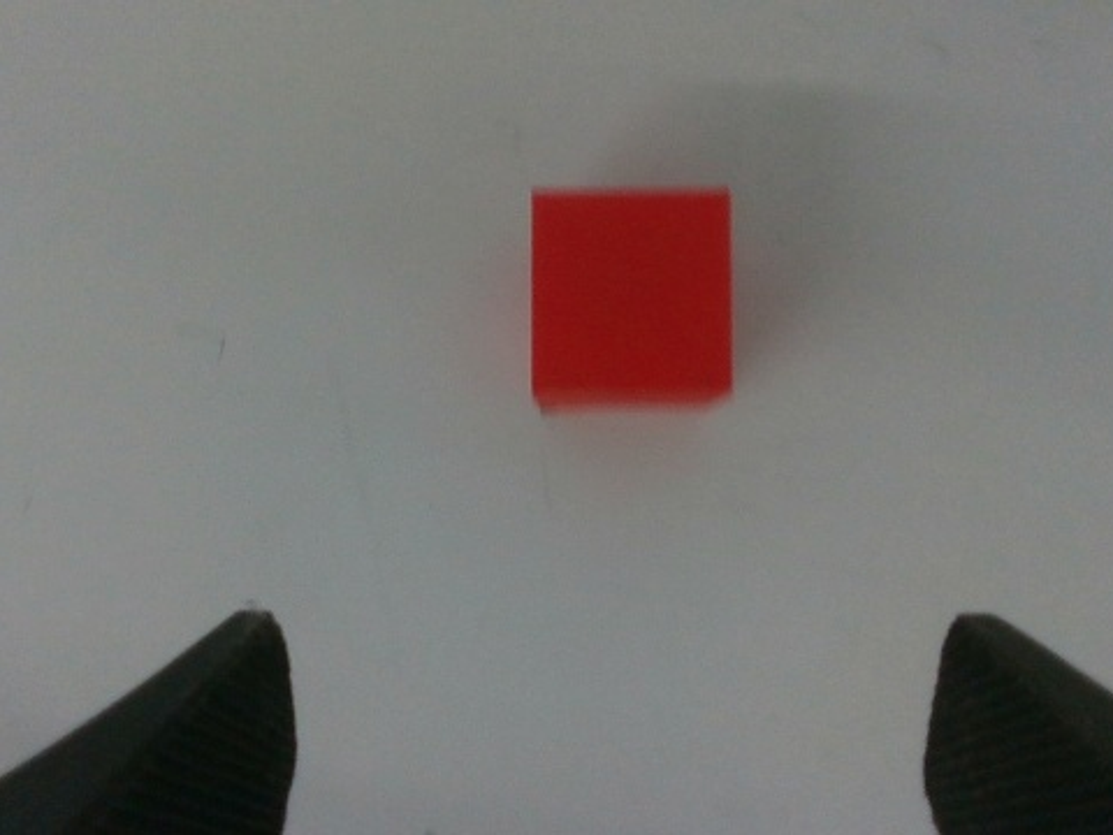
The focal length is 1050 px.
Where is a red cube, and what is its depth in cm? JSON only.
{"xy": [631, 247], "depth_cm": 25.3}
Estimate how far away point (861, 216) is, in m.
0.308
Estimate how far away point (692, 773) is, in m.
0.297
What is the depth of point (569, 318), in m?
0.253
